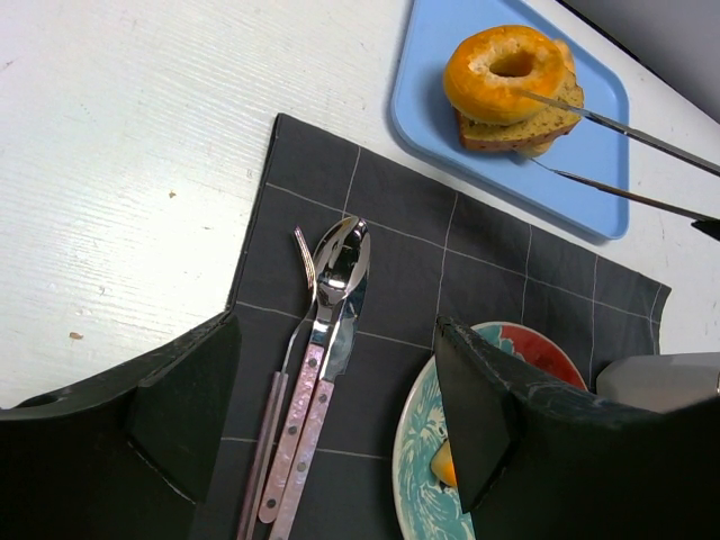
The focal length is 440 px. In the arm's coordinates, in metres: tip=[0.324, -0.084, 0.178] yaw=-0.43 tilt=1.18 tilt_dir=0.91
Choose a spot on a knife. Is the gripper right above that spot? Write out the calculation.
Knife: pixel (339, 357)
Going straight down, the gripper lands at: (227, 351)
Gap right in the image ~ 0.078 m
Gap up in the image ~ -0.002 m
Image right, in the arm's axes = (cos(yaw), sin(yaw)) = (cos(-0.43), sin(-0.43)) = (0.909, -0.417)
Image up, in the arm's axes = (-sin(yaw), cos(yaw)) = (0.417, 0.909)
Move = gap right * image right + gap up * image up = 0.078 * (0.909, -0.417) + (-0.002) * (0.417, 0.909) = (0.070, -0.034) m
Goal = tip + move = (0.324, -0.084) + (0.070, -0.034) = (0.394, -0.118) m
Distance to move = sqrt(0.070**2 + (-0.034)**2) = 0.078 m
Lined up (within 0.02 m)? 0.078 >= 0.02, so no
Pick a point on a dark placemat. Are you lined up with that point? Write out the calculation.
Dark placemat: pixel (451, 255)
Going straight down, the gripper lands at: (227, 351)
Gap right in the image ~ 0.184 m
Gap up in the image ~ 0.086 m
Image right, in the arm's axes = (cos(yaw), sin(yaw)) = (cos(-0.43), sin(-0.43)) = (0.909, -0.417)
Image up, in the arm's axes = (-sin(yaw), cos(yaw)) = (0.417, 0.909)
Move = gap right * image right + gap up * image up = 0.184 * (0.909, -0.417) + 0.086 * (0.417, 0.909) = (0.203, 0.001) m
Goal = tip + move = (0.324, -0.084) + (0.203, 0.001) = (0.527, -0.083) m
Distance to move = sqrt(0.203**2 + 0.001**2) = 0.203 m
Lined up (within 0.02 m)? 0.203 >= 0.02, so no
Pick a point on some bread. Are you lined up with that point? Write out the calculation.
Bread: pixel (554, 123)
Going straight down, the gripper lands at: (227, 351)
Gap right in the image ~ 0.252 m
Gap up in the image ~ 0.200 m
Image right, in the arm's axes = (cos(yaw), sin(yaw)) = (cos(-0.43), sin(-0.43)) = (0.909, -0.417)
Image up, in the arm's axes = (-sin(yaw), cos(yaw)) = (0.417, 0.909)
Move = gap right * image right + gap up * image up = 0.252 * (0.909, -0.417) + 0.200 * (0.417, 0.909) = (0.312, 0.077) m
Goal = tip + move = (0.324, -0.084) + (0.312, 0.077) = (0.636, -0.007) m
Distance to move = sqrt(0.312**2 + 0.077**2) = 0.321 m
Lined up (within 0.02 m)? 0.321 >= 0.02, so no
